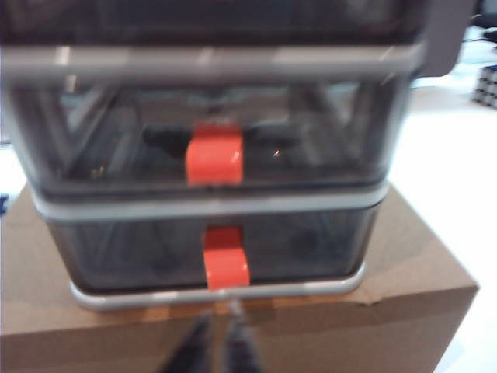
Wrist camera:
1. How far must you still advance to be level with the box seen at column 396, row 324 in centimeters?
5.8 centimetres.
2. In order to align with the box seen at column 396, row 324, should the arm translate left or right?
Right.
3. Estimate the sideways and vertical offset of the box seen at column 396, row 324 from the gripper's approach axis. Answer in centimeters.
7.9 centimetres to the right and 6.6 centimetres down.
